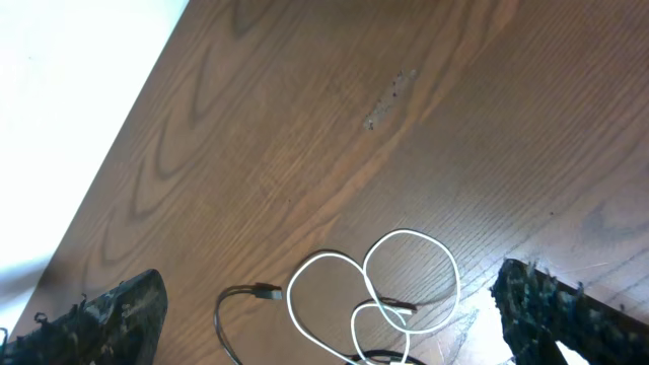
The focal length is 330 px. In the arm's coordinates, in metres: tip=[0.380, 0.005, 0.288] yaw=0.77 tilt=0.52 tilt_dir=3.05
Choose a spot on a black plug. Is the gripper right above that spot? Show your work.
Black plug: at (266, 292)
Where the gripper would land: (414, 201)
Offset right in the picture ≈ -0.194 m
Offset up in the picture ≈ -0.132 m
Picture right, in the arm's axes = (cos(yaw), sin(yaw)) = (cos(0.77), sin(0.77)) = (0.718, 0.696)
Picture up, in the arm's axes = (-sin(yaw), cos(yaw)) = (-0.696, 0.718)
Move = offset right × picture right + offset up × picture up = -0.194 × (0.718, 0.696) + (-0.132) × (-0.696, 0.718) = (-0.047, -0.230) m
Goal = tip + move = (0.380, 0.005) + (-0.047, -0.230) = (0.333, -0.225) m
Length of the move = √((-0.047)² + (-0.230)²) = 0.235 m
Lined up (within 0.02 m)? 0.235 ≥ 0.02, so no
